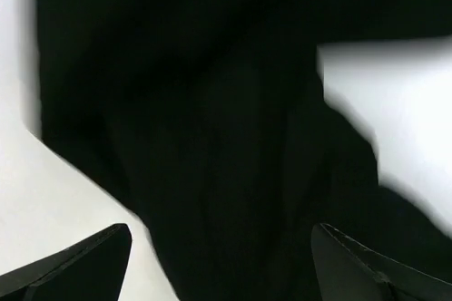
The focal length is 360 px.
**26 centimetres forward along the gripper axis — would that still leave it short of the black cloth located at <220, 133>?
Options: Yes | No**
No

